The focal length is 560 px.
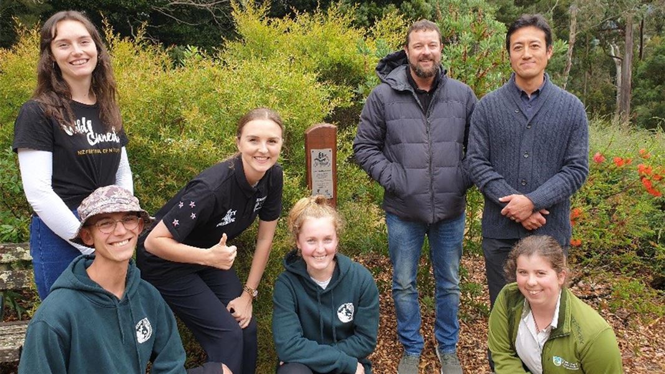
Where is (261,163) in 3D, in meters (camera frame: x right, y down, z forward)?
(-0.35, -0.12, 2.75)

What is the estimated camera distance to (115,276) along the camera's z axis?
2.19 meters

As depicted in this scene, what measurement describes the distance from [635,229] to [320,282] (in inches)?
120

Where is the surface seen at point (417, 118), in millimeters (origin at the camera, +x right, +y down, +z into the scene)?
(518, -420, 3379)

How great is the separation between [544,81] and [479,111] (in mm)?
376

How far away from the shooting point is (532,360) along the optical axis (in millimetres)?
2648

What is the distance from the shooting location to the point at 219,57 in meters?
5.37

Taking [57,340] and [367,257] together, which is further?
[367,257]

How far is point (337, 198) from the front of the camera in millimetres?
4125

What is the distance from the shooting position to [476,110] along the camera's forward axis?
3090mm

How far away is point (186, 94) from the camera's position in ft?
12.3

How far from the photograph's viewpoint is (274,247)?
11.5 feet

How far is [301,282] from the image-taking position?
2.90m

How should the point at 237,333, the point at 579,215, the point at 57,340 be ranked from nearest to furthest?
the point at 57,340
the point at 237,333
the point at 579,215

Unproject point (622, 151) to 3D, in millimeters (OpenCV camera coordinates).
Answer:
(2753, -341, 5273)

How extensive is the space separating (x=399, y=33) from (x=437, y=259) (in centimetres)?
473

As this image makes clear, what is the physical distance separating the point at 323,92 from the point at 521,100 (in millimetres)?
1845

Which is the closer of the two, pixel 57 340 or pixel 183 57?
pixel 57 340

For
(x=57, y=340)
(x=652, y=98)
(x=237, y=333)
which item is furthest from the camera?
(x=652, y=98)

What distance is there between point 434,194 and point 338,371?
119 cm

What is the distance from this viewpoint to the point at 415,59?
3.39 meters

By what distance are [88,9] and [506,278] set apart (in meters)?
12.6

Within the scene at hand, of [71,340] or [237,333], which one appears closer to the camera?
[71,340]
